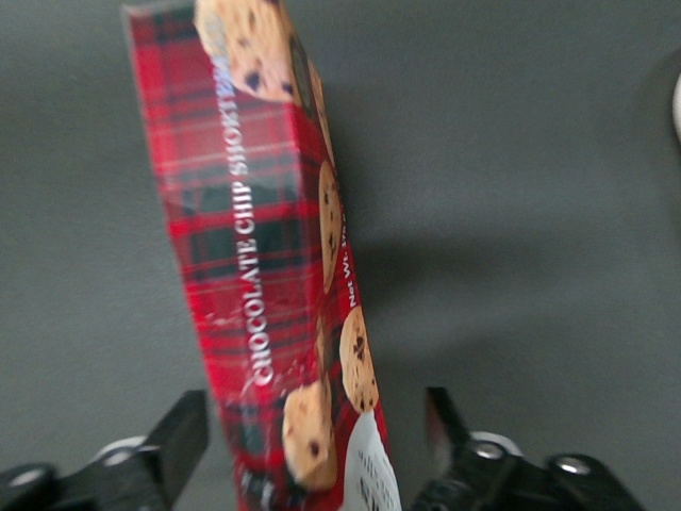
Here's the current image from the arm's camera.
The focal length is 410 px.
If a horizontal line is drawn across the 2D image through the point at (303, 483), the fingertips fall above it.
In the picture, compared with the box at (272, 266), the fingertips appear lower.
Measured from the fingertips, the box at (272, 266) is 8.4 centimeters away.
